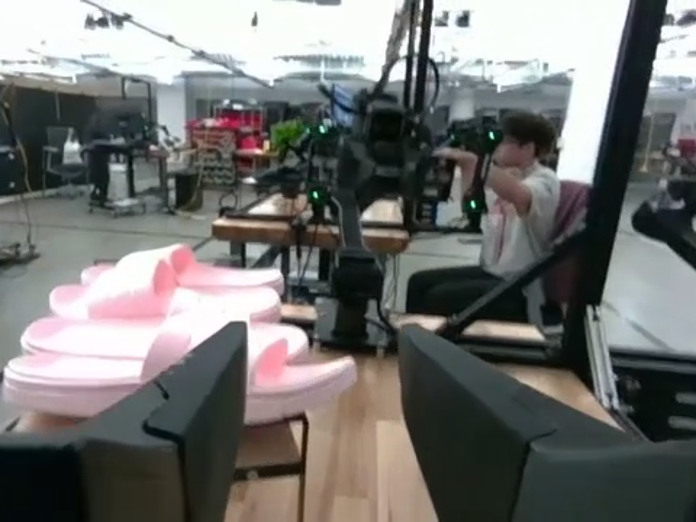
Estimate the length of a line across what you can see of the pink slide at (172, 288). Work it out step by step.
Real size: about 24.6 cm
Edge pixels: (60, 287), (274, 290)
Apparent size = sqrt((274 - 60)^2 + (290 - 287)^2) = 214 px
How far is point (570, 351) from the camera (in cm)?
75.6
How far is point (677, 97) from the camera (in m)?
4.486
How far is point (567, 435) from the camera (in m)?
0.058
